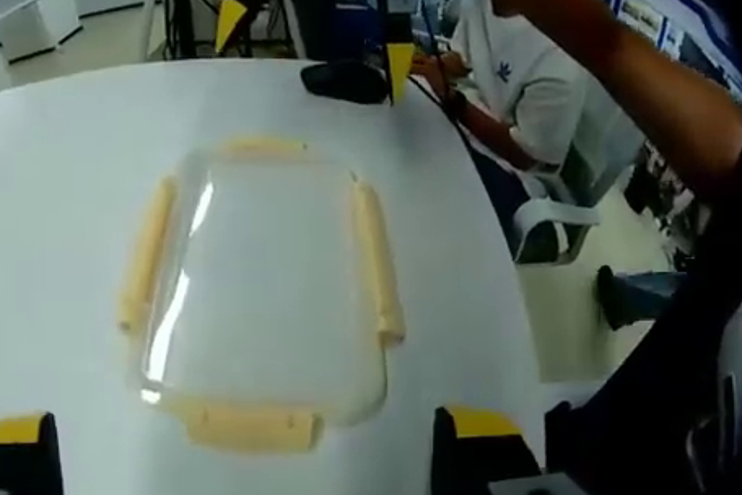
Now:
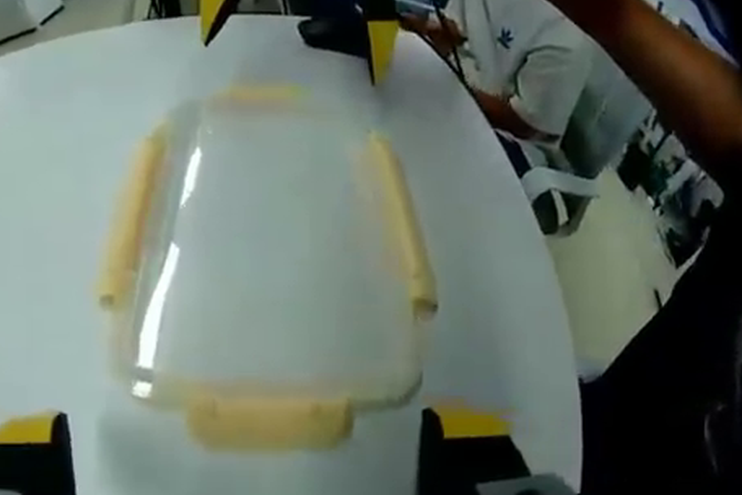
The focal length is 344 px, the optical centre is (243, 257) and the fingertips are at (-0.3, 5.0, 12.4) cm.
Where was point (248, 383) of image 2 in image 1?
[237, 397]
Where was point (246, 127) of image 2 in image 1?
[250, 177]
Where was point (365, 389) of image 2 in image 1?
[332, 406]
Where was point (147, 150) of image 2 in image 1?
[160, 196]
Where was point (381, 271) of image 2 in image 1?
[357, 306]
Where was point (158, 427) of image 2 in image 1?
[163, 431]
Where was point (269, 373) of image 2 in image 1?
[254, 390]
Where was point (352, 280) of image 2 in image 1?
[329, 315]
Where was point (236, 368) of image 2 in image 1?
[228, 385]
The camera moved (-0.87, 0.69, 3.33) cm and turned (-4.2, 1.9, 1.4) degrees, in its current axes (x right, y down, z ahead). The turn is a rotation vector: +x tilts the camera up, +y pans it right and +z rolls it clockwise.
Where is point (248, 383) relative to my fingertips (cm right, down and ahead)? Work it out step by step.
In image 1: (237, 397)
Lens distortion: small
With the camera's turn undone = (237, 397) rotated by (4.2, -1.9, -1.4) degrees = (229, 369)
Shift in x = 229 - 248 = -19 px
Pixels from centre = 229 - 243 = -14 px
Depth = (focal length · move right - pixels from centre · move ahead) / shift = (344 · (-0.87) - (-14) · 3.33) / (-19) = (-299.28 - (-46.62)) / (-19) = -252.66 / (-19) = 13.3 cm
Right of the camera ≈ 0.2 cm
Down from the camera ≈ 5.1 cm
From the fingertips = (right, down, depth) - fingertips = (0.2, 5.1, 13.3) - (-0.3, 5.0, 12.4) = (0.5, 0.1, 0.9) cm
Between the fingers? maybe
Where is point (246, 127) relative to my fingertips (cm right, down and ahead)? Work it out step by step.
In image 1: (250, 177)
Lens distortion: too large to triangulate
Estimated depth ≈ 22.3 cm
Right of the camera ≈ 0.2 cm
Down from the camera ≈ -8.9 cm
From the fingertips = (right, down, depth) - fingertips = (0.2, -8.9, 22.3) - (-0.3, 5.0, 12.4) = (0.5, -13.9, 9.9) cm
Between the fingers? no
